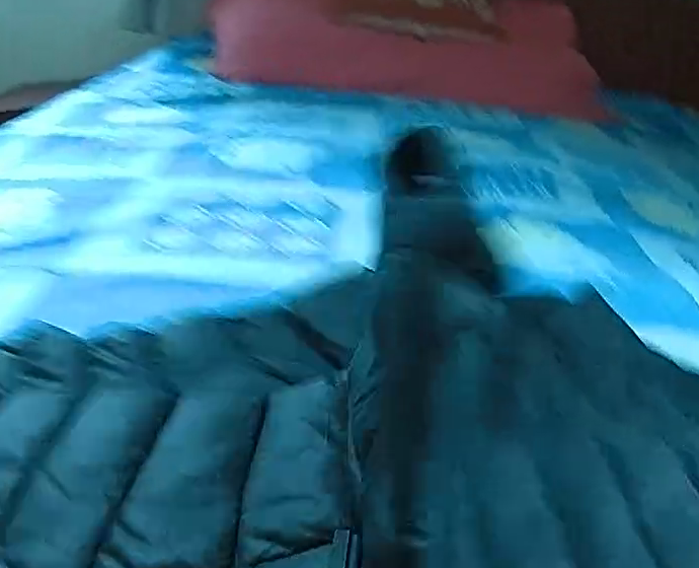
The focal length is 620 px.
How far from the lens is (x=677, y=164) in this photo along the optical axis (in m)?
0.980

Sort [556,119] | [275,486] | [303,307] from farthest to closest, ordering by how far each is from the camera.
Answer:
[556,119] → [303,307] → [275,486]

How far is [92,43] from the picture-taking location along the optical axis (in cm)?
158.7

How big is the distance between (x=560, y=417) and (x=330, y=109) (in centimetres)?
77.5

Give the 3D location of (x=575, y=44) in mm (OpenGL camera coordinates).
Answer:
(522, 591, -1337)

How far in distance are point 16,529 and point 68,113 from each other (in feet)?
2.796

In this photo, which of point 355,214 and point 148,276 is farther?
point 355,214

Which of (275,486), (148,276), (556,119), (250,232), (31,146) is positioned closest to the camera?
(275,486)

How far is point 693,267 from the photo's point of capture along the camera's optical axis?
1.786 ft

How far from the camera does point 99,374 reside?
0.912 ft

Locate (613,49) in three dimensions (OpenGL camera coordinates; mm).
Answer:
(678, 649, -1461)

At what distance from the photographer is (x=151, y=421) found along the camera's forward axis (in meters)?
0.257

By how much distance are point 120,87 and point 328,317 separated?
0.925 meters

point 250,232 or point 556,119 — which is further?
point 556,119

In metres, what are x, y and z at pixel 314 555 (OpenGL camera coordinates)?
(-0.013, -0.096, -0.205)

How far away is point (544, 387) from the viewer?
0.313 m

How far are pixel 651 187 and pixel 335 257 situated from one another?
555 mm

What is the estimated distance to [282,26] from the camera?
1.199 metres

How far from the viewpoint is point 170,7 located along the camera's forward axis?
145.9 cm

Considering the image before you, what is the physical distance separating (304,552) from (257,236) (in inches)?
12.75

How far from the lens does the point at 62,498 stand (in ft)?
0.686

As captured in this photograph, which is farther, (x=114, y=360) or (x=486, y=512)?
(x=114, y=360)

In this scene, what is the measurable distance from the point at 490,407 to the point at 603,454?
0.061 m
